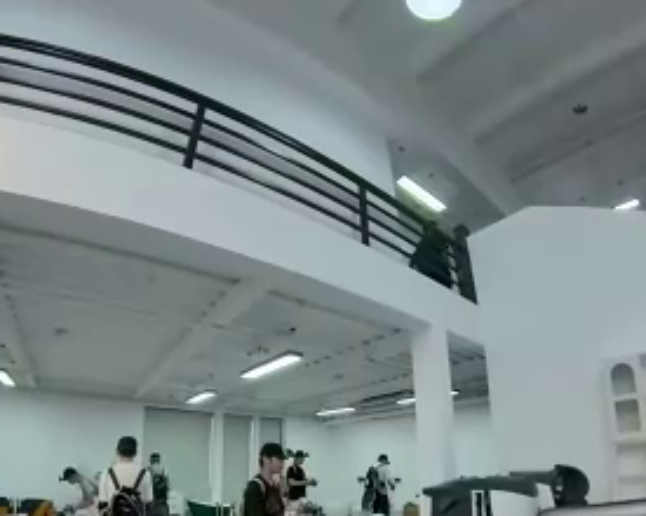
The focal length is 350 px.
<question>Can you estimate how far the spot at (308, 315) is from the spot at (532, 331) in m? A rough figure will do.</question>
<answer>around 2.0 metres</answer>
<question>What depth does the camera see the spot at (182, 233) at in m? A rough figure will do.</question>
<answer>around 1.8 metres</answer>
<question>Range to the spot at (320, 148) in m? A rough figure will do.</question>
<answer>around 3.3 metres</answer>
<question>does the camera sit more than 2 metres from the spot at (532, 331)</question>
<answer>yep</answer>
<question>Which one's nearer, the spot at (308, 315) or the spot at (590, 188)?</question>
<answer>the spot at (308, 315)</answer>
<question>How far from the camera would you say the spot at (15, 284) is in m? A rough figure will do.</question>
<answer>around 2.3 metres</answer>
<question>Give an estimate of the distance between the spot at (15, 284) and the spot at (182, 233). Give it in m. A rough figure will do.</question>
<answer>around 1.8 metres</answer>
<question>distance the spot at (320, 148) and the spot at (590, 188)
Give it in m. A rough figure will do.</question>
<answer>around 4.3 metres</answer>
